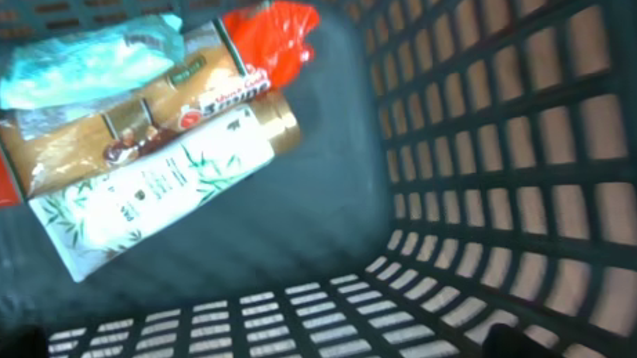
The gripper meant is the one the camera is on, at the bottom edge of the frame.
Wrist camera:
Prompt: How far should I advance the hand so its fingertips are level with the pale green packet located at (87, 65)? Give it in inches. Reply in plain English.
Response: Looking down the gripper's axis, the fingertips are behind the pale green packet located at (87, 65) by 9.7 in.

Prompt: Alignment to the pale green packet located at (87, 65), two components please: lateral and vertical. Give it in inches. Reply in plain English.
Response: The in-plane displacement between the gripper axis and the pale green packet located at (87, 65) amounts to 4.6 in to the left and 0.5 in up.

